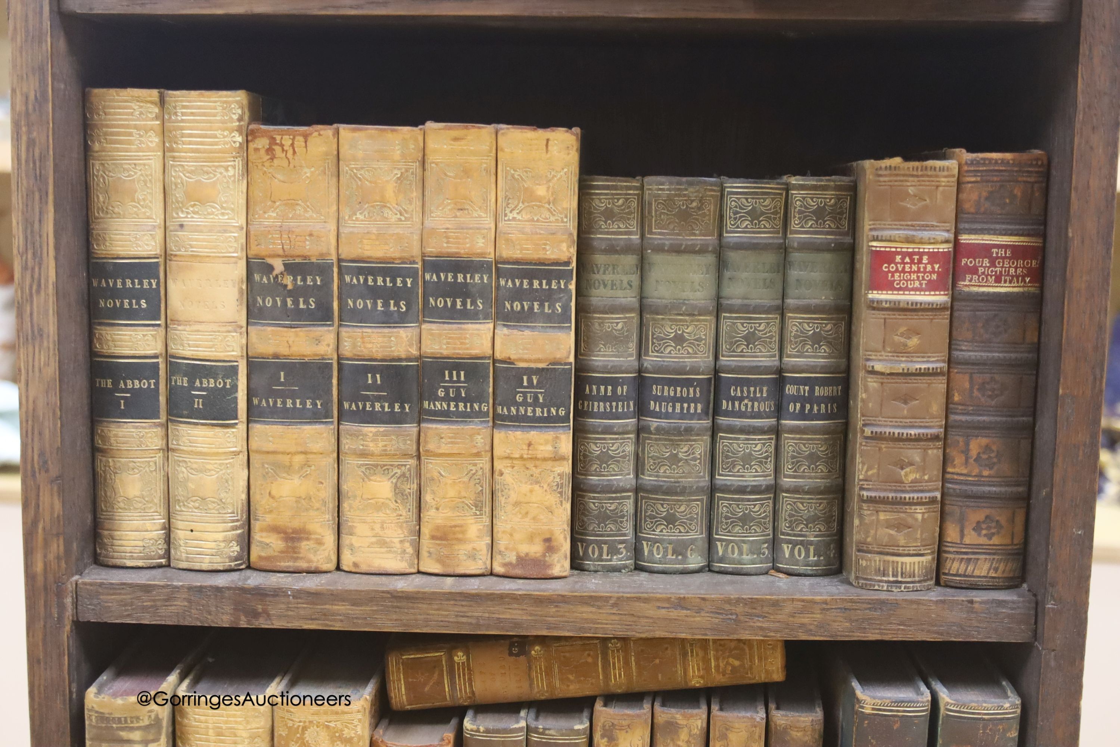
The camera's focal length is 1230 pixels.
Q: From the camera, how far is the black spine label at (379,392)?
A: Roughly 0.481 m.
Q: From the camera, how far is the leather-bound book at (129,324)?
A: Roughly 0.480 m.
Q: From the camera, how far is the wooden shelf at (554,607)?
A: Roughly 0.478 m.
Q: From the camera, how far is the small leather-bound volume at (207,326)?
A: Roughly 0.478 m.
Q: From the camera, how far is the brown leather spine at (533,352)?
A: Roughly 0.475 m.
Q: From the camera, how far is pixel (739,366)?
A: Roughly 0.489 m.
